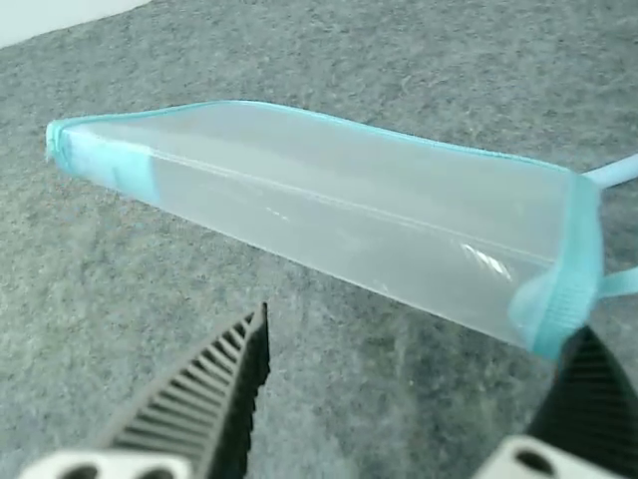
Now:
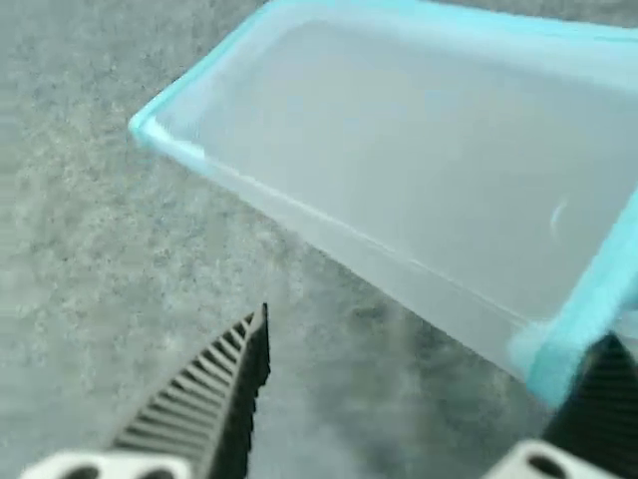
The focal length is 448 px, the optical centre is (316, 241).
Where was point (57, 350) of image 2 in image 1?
[93, 354]
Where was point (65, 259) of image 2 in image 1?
[107, 274]
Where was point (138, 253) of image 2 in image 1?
[173, 274]
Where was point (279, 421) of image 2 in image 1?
[289, 431]
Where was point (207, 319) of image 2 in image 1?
hidden
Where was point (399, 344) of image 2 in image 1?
[399, 370]
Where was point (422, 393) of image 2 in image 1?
[417, 415]
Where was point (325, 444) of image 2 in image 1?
[329, 454]
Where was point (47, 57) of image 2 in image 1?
[104, 97]
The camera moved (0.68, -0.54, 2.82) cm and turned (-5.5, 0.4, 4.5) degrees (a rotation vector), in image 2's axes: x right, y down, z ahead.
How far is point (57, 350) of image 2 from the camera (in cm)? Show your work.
In image 1: (93, 354)
Lens distortion: small
Without the rotation = (93, 354) rotated by (5.5, -0.4, -4.5) degrees = (102, 326)
Disparity in x = 102 − 57 = 45 px
Pixels from centre = 102 − 316 = -214 px
Depth = (focal length × move right − pixels from centre × move ahead) / disparity = (448 × 0.68 − (-214) × 2.82) / 45 = (304.64 − (-603.48)) / 45 = 908.12 / 45 = 20.2 cm
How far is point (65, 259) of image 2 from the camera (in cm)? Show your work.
In image 1: (107, 274)
Lens distortion: small
Without the rotation = (107, 274) rotated by (5.5, -0.4, -4.5) degrees = (106, 247)
Disparity in x = 106 − 65 = 41 px
Pixels from centre = 106 − 316 = -210 px
Depth = (focal length × move right − pixels from centre × move ahead) / disparity = (448 × 0.68 − (-210) × 2.82) / 41 = (304.64 − (-592.2)) / 41 = 896.84 / 41 = 21.9 cm
